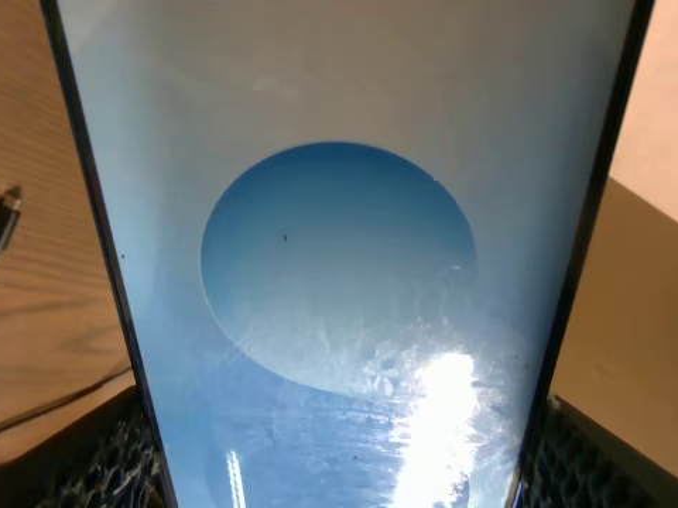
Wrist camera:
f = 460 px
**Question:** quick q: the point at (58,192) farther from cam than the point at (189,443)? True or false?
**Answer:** True.

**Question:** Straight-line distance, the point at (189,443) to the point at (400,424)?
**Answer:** 0.043 metres.

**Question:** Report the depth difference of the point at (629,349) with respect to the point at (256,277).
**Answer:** 0.717 metres.

